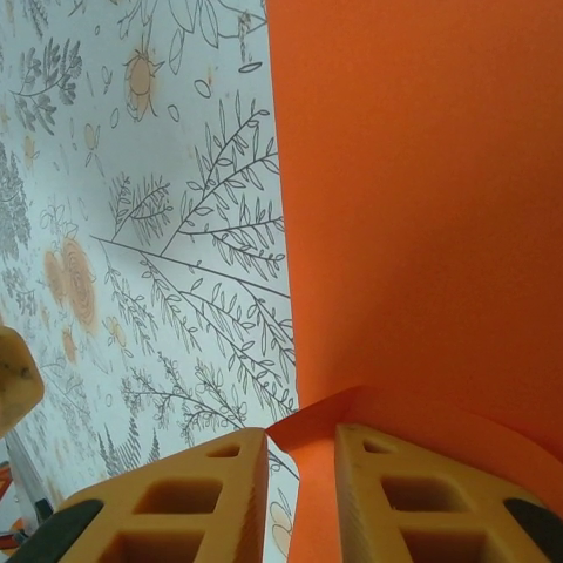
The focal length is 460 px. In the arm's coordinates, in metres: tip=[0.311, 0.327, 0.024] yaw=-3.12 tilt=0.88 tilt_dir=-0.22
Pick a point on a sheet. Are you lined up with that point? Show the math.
Sheet: pixel (108, 123)
Spot straight below the gripper: (301, 449)
Error right in the picture ≈ -0.105 m
Error up in the picture ≈ 0.067 m
Picture right, in the arm's axes = (cos(yaw), sin(yaw)) = (cos(-3.12), sin(-3.12)) = (-1.000, -0.022)
Picture up, in the arm's axes = (-sin(yaw), cos(yaw)) = (0.022, -1.000)
Move = error right · picture right + error up · picture up = -0.105 · (-1.000, -0.022) + 0.067 · (0.022, -1.000) = (0.106, -0.065) m
New position = tip + move = (0.311, 0.327) + (0.106, -0.065) = (0.417, 0.262) m
Length of the move = √(0.106² + (-0.065)²) = 0.124 m
Lined up (within 0.02 m)? 0.124 ≥ 0.02, so no
